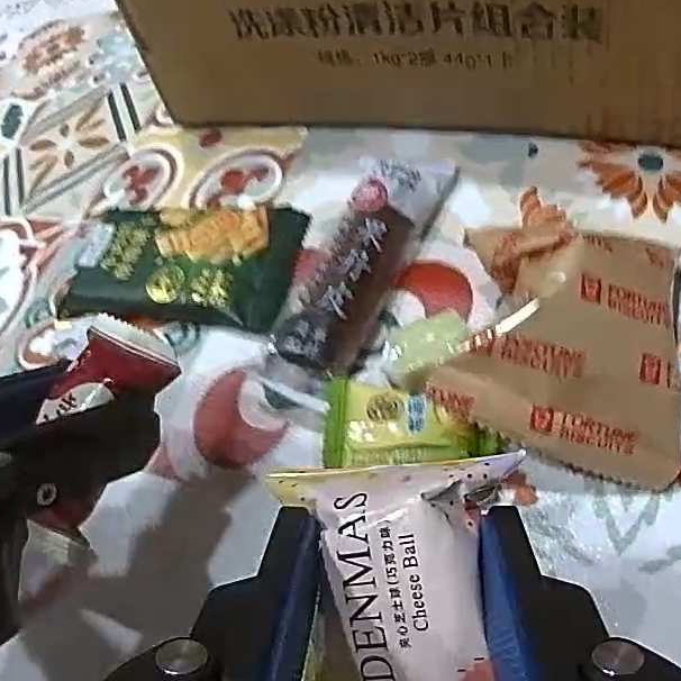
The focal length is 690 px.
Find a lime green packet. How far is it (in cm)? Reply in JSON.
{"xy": [399, 424], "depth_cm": 17.7}
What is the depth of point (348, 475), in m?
0.124
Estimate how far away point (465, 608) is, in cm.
10.8
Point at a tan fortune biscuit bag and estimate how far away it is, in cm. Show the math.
Pixel: (573, 360)
Endpoints: (532, 453), (594, 232)
Size in pixels = sqrt((594 - 532)^2 + (453 - 232)^2) = 230 px
True size: about 5.7 cm
Depth = focal length * true size / size in pixels = 690 * 5.7 / 230 = 17.1 cm
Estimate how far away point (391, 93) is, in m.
0.249
